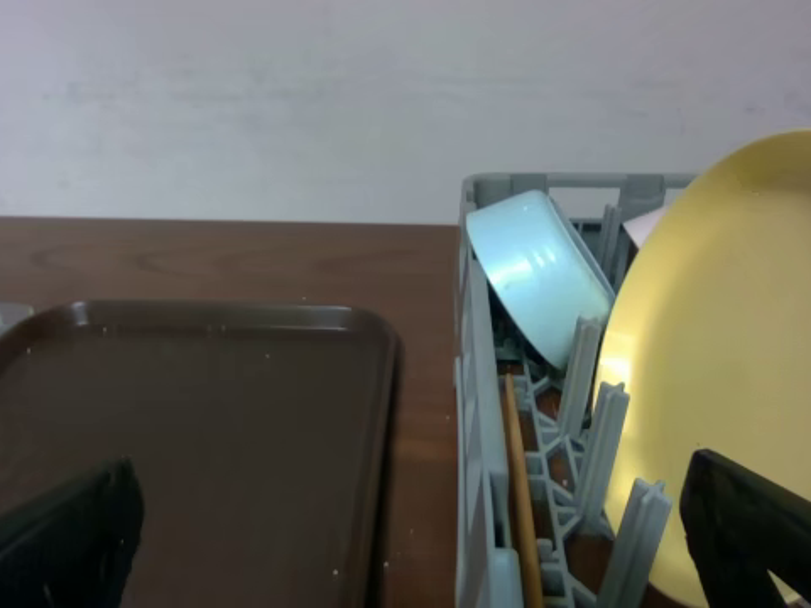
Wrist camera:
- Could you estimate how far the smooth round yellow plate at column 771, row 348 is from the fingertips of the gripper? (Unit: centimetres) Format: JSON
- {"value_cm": 20.3}
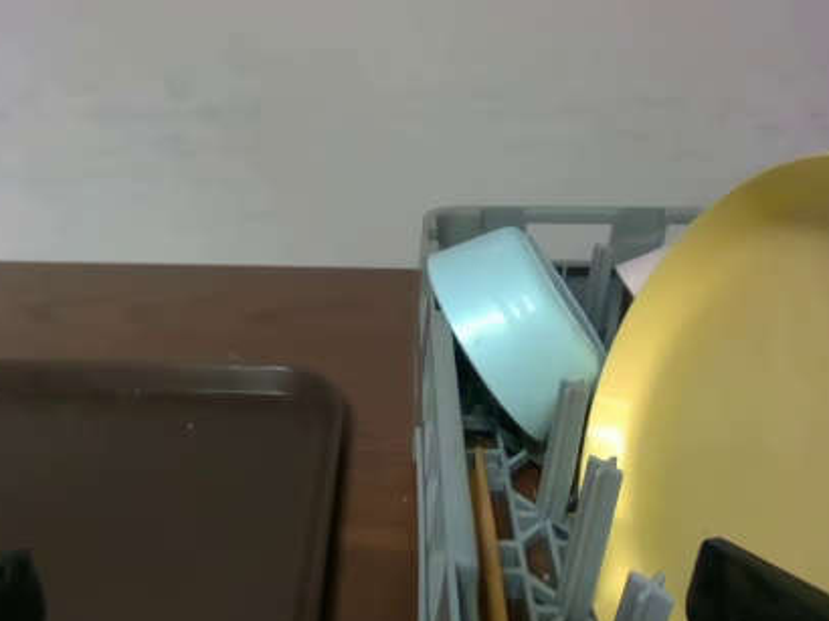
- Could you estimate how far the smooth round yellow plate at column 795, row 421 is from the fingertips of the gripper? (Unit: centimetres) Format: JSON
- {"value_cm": 20.0}
